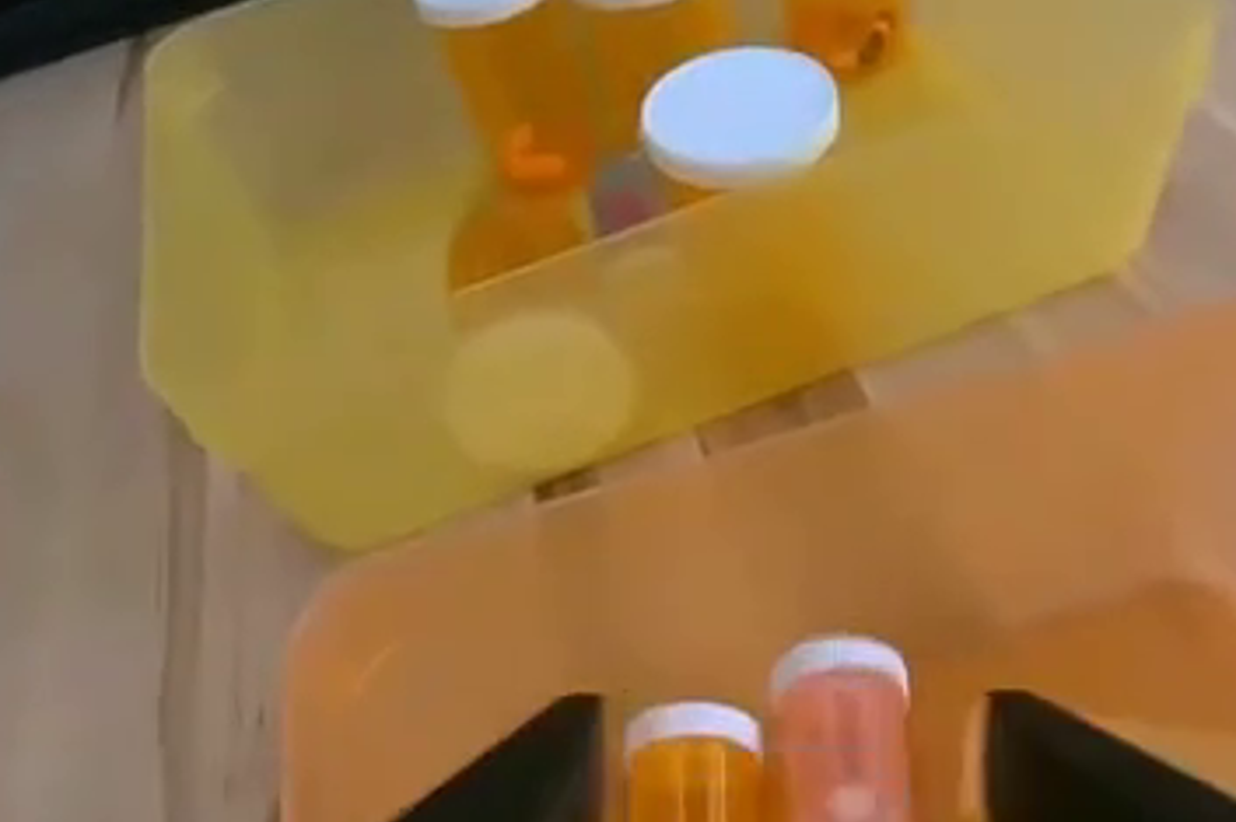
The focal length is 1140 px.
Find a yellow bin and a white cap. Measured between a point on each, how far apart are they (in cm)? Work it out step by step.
Yellow bin: pixel (404, 397), depth ≈ 24.5 cm
White cap: pixel (744, 110), depth ≈ 24.8 cm
Difference in the image plane ≈ 9.7 cm
Depth difference = 24.8 − 24.5 = 0.3 cm
Straight-line distance = √(difference in the image plane² + depth difference²) = √(9.7² + 0.3²) = 9.7 cm
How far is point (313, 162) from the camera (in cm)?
36.9
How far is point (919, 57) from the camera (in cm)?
36.7
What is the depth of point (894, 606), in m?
0.238
